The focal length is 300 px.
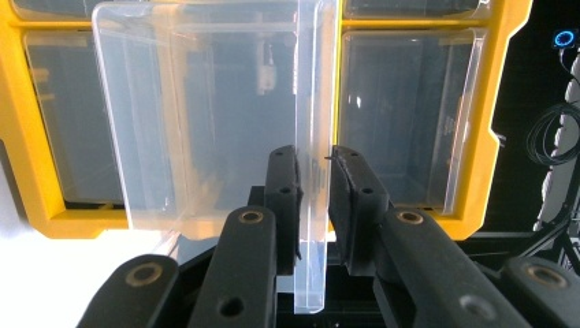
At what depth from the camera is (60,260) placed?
23.9 cm

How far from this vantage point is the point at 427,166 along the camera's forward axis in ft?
0.66

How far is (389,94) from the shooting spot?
0.19m

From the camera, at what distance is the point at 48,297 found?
227 mm

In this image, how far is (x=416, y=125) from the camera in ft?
0.64

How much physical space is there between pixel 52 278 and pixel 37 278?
0.01 meters

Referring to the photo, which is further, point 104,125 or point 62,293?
point 62,293

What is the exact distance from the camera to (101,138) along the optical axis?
195 millimetres

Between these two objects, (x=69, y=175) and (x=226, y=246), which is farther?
(x=69, y=175)

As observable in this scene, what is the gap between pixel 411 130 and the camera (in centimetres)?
19.6

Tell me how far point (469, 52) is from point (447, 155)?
0.06 meters

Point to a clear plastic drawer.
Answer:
(205, 116)

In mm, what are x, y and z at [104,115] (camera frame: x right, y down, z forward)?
(-119, -31, 191)

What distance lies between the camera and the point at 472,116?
178 millimetres

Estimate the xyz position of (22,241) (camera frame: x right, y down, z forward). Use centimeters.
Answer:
(-18.6, 5.4, 20.6)

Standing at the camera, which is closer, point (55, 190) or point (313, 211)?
point (313, 211)

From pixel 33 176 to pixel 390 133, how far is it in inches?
9.18

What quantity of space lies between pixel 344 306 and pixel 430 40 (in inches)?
48.69
